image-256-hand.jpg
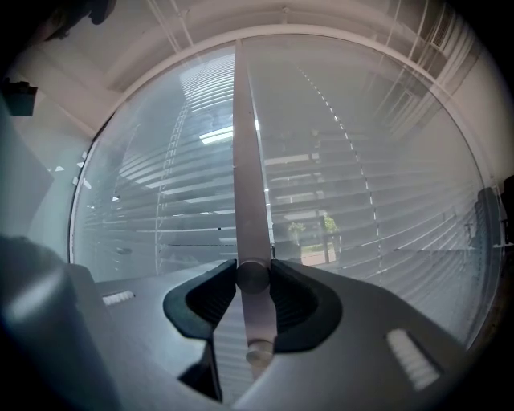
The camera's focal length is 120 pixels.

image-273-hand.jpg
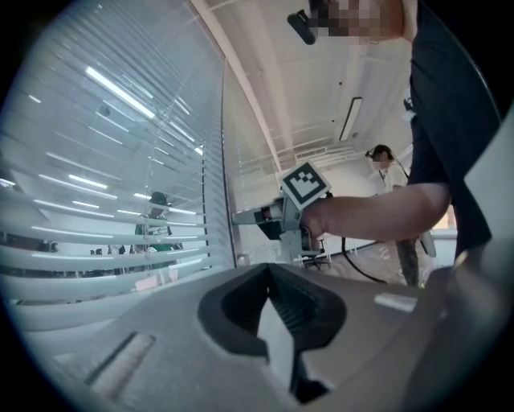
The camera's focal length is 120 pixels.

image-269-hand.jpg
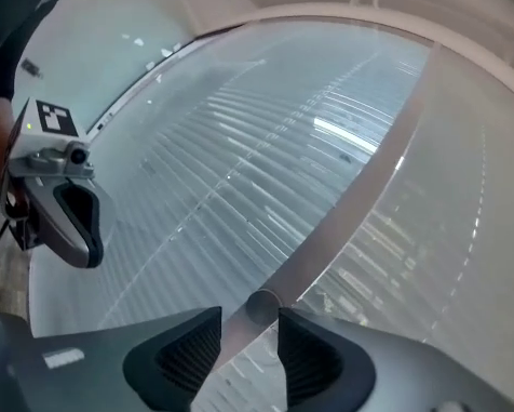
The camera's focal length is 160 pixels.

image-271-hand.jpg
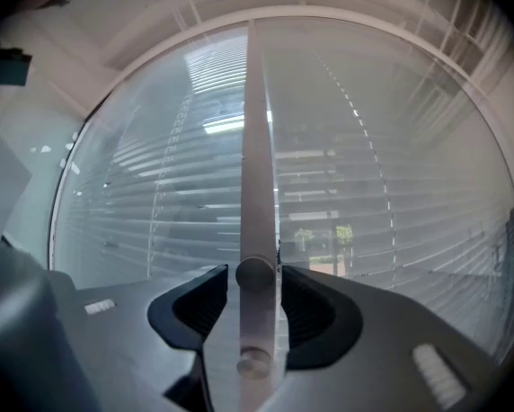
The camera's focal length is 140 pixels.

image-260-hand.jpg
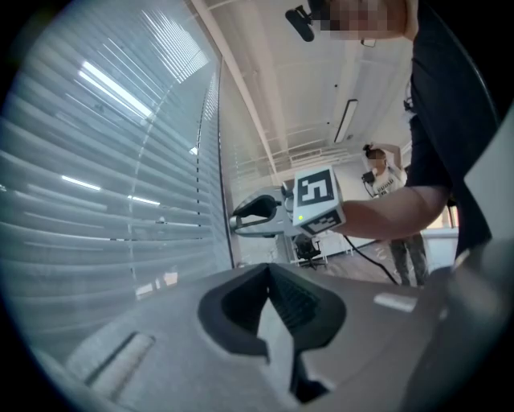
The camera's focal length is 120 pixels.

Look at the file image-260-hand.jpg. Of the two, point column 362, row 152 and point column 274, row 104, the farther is point column 362, row 152.
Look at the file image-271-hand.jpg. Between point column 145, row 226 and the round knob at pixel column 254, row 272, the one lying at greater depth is point column 145, row 226.
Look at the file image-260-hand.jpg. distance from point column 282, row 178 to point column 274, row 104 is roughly 195 centimeters
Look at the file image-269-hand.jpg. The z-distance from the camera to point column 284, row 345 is 7 centimeters.
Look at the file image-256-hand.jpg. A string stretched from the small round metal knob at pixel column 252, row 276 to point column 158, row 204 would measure 20 centimeters.
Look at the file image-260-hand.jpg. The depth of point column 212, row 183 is 25 centimeters.
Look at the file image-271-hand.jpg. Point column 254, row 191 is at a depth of 11 centimeters.
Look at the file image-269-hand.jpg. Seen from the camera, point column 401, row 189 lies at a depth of 16 centimeters.
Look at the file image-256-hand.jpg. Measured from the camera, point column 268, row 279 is 9 centimeters away.
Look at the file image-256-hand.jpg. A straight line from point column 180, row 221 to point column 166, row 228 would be 3 centimeters long.
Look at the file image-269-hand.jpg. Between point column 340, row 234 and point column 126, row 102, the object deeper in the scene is point column 126, row 102.
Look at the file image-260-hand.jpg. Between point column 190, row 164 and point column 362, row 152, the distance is 433 centimeters.
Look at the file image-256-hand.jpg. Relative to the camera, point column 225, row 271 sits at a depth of 8 centimeters.
